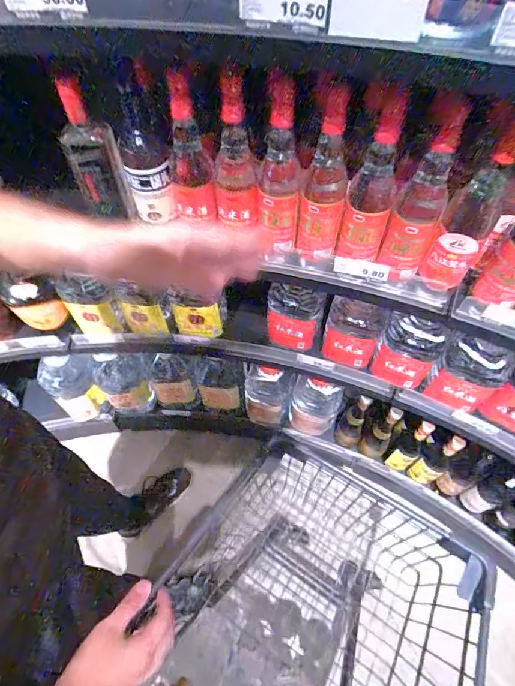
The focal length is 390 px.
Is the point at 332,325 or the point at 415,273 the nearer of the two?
the point at 415,273

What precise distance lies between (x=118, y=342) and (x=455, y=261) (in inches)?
29.94

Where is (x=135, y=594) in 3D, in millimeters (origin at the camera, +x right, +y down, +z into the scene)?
(-142, 295, 452)

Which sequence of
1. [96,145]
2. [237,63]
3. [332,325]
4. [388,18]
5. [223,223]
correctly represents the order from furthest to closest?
[332,325], [223,223], [96,145], [237,63], [388,18]

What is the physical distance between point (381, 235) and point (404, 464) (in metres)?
0.72

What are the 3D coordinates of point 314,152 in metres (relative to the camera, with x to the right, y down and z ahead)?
(0.083, -0.276, 0.557)

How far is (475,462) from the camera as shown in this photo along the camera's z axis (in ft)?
3.00

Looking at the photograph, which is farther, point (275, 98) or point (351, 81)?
point (275, 98)

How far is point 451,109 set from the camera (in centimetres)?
43.8

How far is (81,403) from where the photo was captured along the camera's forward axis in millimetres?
1131

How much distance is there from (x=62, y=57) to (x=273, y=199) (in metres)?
0.32

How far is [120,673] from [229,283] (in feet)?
1.99

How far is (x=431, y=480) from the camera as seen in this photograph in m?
1.05

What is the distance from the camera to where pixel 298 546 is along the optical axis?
113.3 cm

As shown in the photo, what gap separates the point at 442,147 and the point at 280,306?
1.349 ft

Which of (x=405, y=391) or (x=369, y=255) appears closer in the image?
(x=369, y=255)

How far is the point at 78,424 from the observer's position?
121.8 centimetres

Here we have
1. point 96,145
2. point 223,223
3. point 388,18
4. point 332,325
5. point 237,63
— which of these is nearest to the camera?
point 388,18

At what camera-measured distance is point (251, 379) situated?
3.427 feet

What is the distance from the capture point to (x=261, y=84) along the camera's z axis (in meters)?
0.48

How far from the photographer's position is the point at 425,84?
1.403ft

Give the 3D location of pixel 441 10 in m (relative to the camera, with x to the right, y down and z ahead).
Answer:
(0.177, -0.320, 0.371)

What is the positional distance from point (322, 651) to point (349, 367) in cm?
74.0
